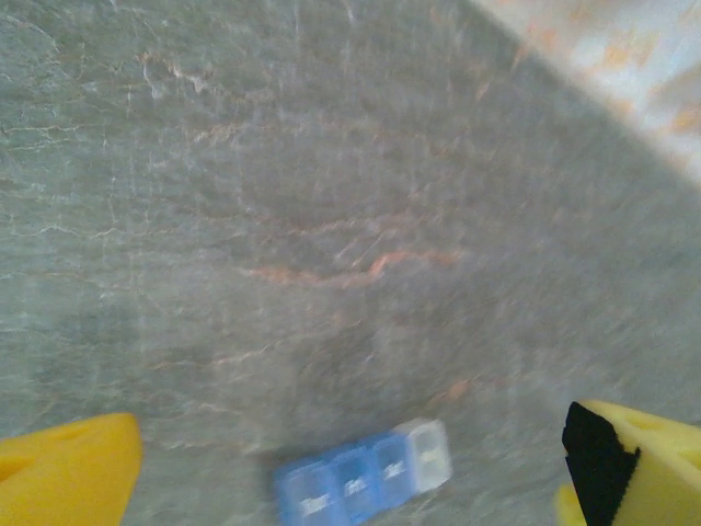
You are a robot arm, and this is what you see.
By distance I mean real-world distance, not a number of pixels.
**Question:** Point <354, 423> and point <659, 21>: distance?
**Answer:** About 47.2 cm, straight-line.

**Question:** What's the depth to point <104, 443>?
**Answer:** Point <104, 443> sits about 7.8 cm away.

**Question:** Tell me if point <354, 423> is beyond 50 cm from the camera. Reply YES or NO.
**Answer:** NO

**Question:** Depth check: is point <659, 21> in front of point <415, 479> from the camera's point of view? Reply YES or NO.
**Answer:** NO

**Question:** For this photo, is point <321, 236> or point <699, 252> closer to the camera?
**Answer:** Point <321, 236>.

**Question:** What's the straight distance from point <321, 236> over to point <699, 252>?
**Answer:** Roughly 53.7 cm.

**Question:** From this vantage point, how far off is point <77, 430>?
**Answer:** It's roughly 7.8 cm from the lens.

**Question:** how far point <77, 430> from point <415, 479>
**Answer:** Roughly 24.0 cm in a straight line.

